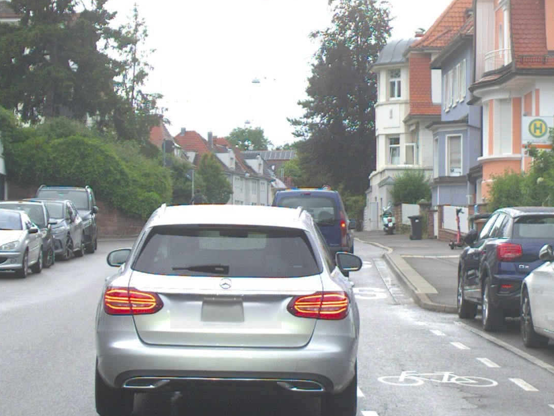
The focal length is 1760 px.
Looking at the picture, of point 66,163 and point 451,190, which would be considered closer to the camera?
point 66,163

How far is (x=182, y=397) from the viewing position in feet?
37.0

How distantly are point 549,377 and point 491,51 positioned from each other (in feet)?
180

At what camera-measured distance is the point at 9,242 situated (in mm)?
34693

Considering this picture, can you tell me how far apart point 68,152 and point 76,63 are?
7.58 metres

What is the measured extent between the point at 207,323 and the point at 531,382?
17.0ft

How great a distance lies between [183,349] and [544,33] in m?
45.8

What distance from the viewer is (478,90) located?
238ft

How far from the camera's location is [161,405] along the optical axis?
1071cm

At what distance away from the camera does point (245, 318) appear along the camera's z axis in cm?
1077

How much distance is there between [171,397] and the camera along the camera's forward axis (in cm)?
1099

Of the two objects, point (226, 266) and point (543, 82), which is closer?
point (226, 266)

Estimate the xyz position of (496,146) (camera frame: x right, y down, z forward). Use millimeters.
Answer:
(8707, -2435, 69768)

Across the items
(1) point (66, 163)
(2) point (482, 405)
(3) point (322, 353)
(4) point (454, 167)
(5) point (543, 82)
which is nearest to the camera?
(3) point (322, 353)

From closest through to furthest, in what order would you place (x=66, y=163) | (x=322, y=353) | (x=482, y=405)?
(x=322, y=353), (x=482, y=405), (x=66, y=163)

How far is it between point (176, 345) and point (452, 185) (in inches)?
2449

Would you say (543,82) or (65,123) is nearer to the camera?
(543,82)

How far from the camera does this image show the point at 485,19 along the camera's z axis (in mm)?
77391

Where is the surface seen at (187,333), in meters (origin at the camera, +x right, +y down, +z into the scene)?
(-0.55, 0.77, 10.85)

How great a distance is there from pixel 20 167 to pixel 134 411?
55.3 meters

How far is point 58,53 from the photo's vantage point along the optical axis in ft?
245

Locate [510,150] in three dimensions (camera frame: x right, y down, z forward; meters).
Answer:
(7.74, -1.89, 58.37)

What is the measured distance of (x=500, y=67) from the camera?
63.5 meters
